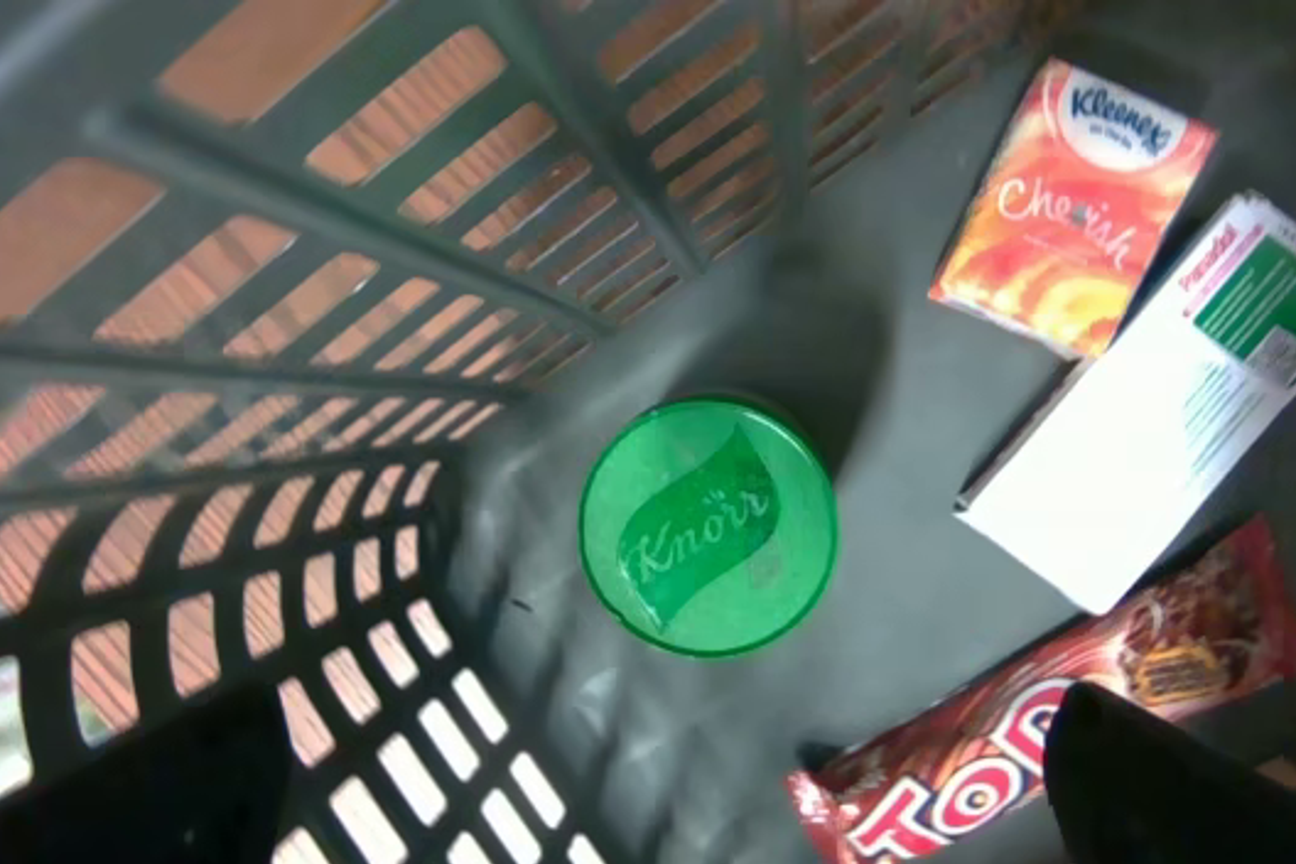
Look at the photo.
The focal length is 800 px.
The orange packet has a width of 5.2 cm.
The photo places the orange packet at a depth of 22.7 cm.
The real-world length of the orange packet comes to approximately 7.3 cm.
